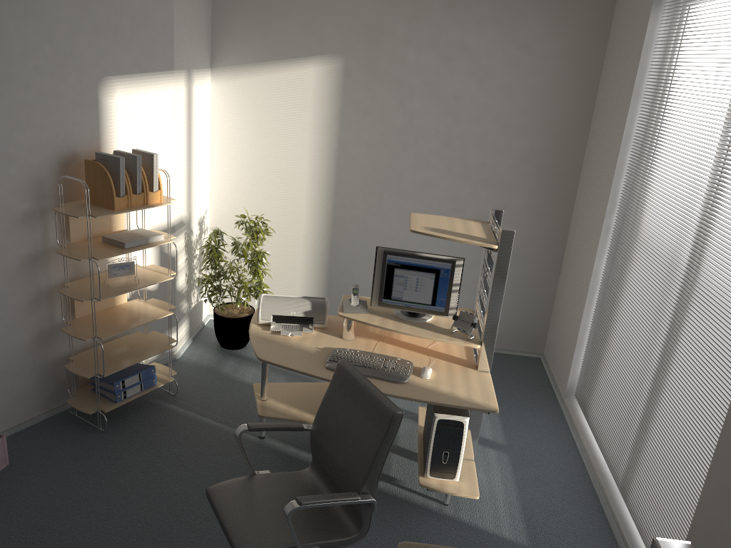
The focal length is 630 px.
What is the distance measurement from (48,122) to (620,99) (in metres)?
3.60

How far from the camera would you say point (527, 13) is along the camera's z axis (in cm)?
469

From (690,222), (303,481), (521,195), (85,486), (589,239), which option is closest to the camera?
(303,481)

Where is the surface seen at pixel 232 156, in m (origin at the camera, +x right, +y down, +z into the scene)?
(-1.09, -0.96, 5.20)

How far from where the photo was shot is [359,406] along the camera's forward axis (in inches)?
105

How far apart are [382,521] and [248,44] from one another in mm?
3593

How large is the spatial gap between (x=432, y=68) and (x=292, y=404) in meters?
2.74

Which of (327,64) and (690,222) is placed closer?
(690,222)

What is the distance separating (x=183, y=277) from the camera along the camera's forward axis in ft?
16.0

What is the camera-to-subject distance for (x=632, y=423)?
3.61 meters

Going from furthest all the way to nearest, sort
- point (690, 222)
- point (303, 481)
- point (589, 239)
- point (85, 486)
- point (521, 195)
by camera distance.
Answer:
point (521, 195), point (589, 239), point (85, 486), point (690, 222), point (303, 481)

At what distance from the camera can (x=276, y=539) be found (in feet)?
8.12

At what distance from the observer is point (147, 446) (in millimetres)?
3845

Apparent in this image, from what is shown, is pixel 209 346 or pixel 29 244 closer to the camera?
pixel 29 244

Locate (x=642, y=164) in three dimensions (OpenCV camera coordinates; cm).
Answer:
(174, -69, 399)

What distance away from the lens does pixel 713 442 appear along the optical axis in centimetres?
274

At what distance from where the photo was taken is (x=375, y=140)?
16.6 ft

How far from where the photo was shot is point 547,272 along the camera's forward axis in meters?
5.31

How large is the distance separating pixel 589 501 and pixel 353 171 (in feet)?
9.73

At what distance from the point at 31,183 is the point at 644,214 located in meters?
3.58

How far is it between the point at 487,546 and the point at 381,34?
11.8ft

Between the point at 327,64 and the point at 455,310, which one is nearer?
the point at 455,310

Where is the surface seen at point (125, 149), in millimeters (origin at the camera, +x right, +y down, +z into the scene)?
(-1536, -799, 4060)
